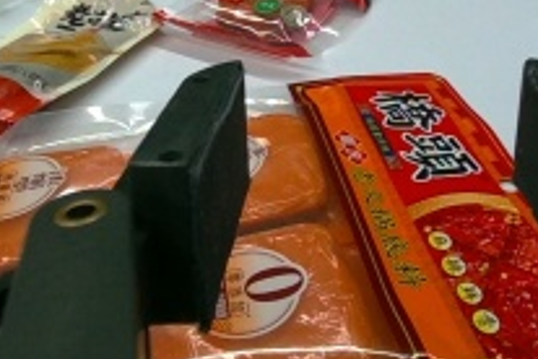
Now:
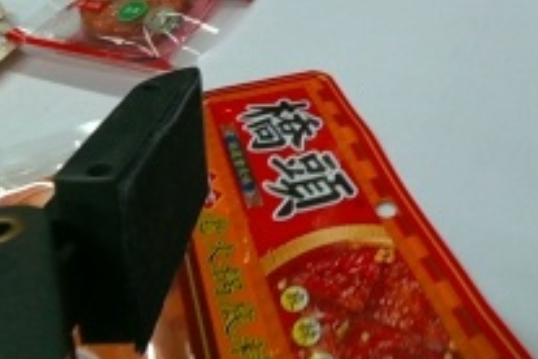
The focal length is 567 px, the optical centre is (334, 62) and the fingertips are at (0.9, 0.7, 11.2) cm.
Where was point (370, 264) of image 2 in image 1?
[501, 223]
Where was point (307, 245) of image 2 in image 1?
[445, 203]
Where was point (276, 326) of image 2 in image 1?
[428, 258]
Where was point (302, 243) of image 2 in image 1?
[440, 201]
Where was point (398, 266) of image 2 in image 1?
[525, 228]
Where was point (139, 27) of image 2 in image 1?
[275, 19]
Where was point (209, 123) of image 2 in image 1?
[347, 101]
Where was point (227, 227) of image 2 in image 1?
[376, 180]
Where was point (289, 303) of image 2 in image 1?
[436, 243]
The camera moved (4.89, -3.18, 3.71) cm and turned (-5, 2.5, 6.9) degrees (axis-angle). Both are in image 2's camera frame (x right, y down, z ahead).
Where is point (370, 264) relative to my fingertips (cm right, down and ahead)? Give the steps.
Same point in image 1: (501, 223)
Lens distortion: small
With the camera's turn undone = (501, 223) rotated by (5, -2.5, -6.9) degrees = (486, 150)
Shift in x = 486 − 370 = 116 px
Pixels from centre = 486 − 334 = 152 px
Depth = (focal length × move right − pixels from centre × move ahead) ÷ shift = (567 × 4.89 − 152 × 3.71) ÷ 116 = (2772.63 − 563.92) ÷ 116 = 2208.71 ÷ 116 = 19.0 cm
Right of the camera = (x − centre x) × depth ÷ focal length = (370 − 334) × 19.0 ÷ 567 = 1.2 cm
Down from the camera = (y − centre y) × depth ÷ focal length = (264 − 62) × 19.0 ÷ 567 = 6.8 cm
Offset = (right, down, depth) − fingertips = (1.2, 6.8, 19.0) − (0.9, 0.7, 11.2) = (0.3, 6.1, 7.8) cm
Between the fingers? no
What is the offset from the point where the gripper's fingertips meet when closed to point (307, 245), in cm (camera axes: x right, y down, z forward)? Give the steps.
Same point in image 1: (445, 203)
Lens distortion: small
With the camera's turn undone = (445, 203) rotated by (5, -2.5, -6.9) degrees = (431, 138)
Shift in x = 431 − 307 = 124 px
Pixels from centre = 431 − 334 = 97 px
Depth = (focal length × move right − pixels from centre × move ahead) ÷ shift = (567 × 4.89 − 97 × 3.71) ÷ 124 = (2772.63 − 359.87) ÷ 124 = 2412.76 ÷ 124 = 19.5 cm
Right of the camera = (x − centre x) × depth ÷ focal length = (307 − 334) × 19.5 ÷ 567 = -0.9 cm
Down from the camera = (y − centre y) × depth ÷ focal length = (245 − 62) × 19.5 ÷ 567 = 6.3 cm
Offset = (right, down, depth) − fingertips = (-0.9, 6.3, 19.5) − (0.9, 0.7, 11.2) = (-1.8, 5.6, 8.3) cm
Between the fingers? no
